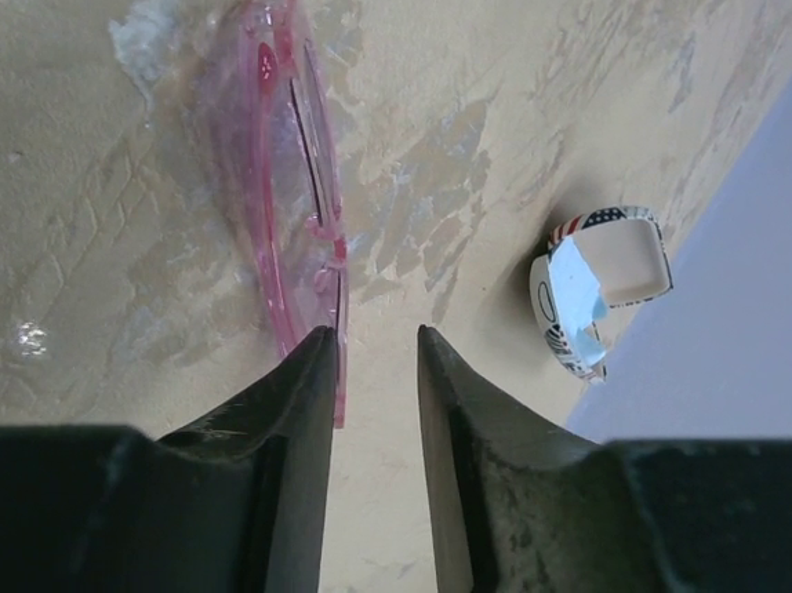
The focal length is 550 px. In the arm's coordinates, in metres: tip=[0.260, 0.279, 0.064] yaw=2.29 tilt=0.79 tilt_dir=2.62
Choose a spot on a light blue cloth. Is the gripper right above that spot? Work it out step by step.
Light blue cloth: pixel (580, 302)
Spot straight below the gripper: (263, 252)
Offset right in the picture ~ 0.230 m
Offset up in the picture ~ -0.144 m
Picture right, in the arm's axes = (cos(yaw), sin(yaw)) = (cos(2.29), sin(2.29)) = (-0.659, 0.752)
Picture up, in the arm's axes = (-sin(yaw), cos(yaw)) = (-0.752, -0.659)
Move = offset right * picture right + offset up * picture up = 0.230 * (-0.659, 0.752) + (-0.144) * (-0.752, -0.659) = (-0.043, 0.268) m
Target = tip + move = (0.260, 0.279) + (-0.043, 0.268) = (0.217, 0.547) m
Distance to move = sqrt((-0.043)**2 + 0.268**2) = 0.271 m
Lined up (within 0.02 m)? 0.271 >= 0.02, so no
